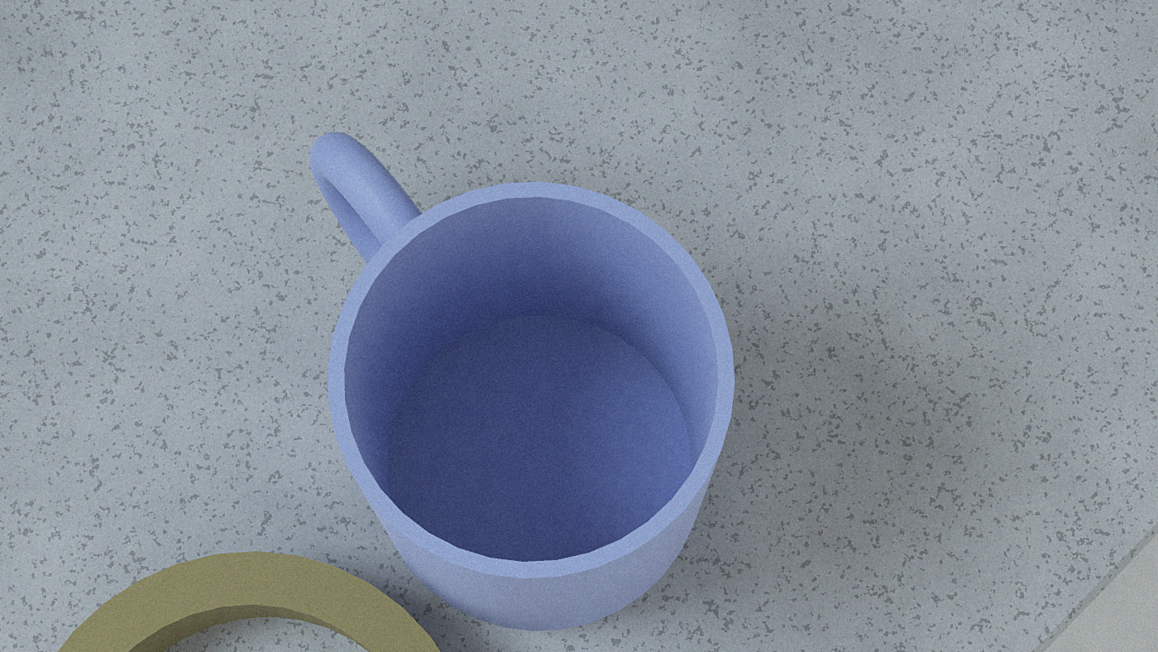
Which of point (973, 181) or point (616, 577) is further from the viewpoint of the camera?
point (973, 181)

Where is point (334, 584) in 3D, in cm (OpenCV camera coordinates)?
(-5.2, 5.5, 42.8)

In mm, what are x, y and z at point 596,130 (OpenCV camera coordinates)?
(4, -47, 480)

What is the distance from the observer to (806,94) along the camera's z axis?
482 millimetres

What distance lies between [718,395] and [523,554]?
0.318 feet

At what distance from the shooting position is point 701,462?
0.366 metres

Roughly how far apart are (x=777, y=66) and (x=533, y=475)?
0.380ft

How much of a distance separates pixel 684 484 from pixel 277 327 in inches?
5.45

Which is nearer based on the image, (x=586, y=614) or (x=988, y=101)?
(x=586, y=614)

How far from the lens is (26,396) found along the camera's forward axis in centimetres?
46.3

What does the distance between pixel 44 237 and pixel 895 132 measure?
0.203 meters

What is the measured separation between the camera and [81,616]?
17.74 inches

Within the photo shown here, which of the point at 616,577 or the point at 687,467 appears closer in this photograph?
the point at 616,577

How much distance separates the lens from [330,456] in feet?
1.509

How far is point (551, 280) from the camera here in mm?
435

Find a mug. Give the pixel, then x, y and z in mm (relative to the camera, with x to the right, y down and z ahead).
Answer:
(523, 389), at (-13, 14, 460)

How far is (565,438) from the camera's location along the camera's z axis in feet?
1.499

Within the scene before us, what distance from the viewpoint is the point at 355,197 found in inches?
15.46
